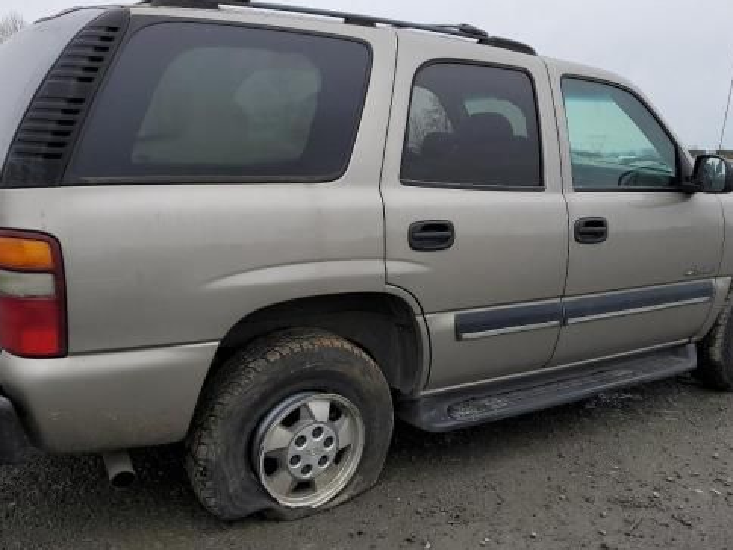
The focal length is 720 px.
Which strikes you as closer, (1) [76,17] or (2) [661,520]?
(1) [76,17]

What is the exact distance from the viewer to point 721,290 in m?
4.04

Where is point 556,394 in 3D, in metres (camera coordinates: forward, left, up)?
(3.38, -0.89, -0.56)

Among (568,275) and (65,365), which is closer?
(65,365)

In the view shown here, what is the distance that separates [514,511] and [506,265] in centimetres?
101

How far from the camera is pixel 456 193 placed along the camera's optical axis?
2912mm

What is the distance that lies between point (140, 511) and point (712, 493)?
2.42 metres

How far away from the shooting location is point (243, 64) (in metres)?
2.49

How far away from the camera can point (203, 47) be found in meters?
2.41

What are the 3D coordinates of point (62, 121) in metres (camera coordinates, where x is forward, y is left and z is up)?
(2.18, 0.93, 0.47)

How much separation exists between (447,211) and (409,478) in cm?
122

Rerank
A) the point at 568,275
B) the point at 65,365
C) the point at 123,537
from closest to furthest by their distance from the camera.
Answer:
the point at 65,365, the point at 123,537, the point at 568,275

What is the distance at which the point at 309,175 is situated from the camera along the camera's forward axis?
101 inches

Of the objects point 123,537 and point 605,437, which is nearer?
point 123,537

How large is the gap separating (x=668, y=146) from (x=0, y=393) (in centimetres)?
333

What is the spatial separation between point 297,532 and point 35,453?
0.98 m

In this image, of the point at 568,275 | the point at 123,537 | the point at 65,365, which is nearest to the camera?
the point at 65,365

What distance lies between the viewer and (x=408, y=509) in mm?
2929

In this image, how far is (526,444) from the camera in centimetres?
359

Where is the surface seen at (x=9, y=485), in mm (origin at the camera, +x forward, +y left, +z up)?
(2997, 1489, -878)

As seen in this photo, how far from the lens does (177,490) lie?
3014mm

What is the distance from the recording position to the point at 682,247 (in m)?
3.72

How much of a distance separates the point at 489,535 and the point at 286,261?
1.31 m
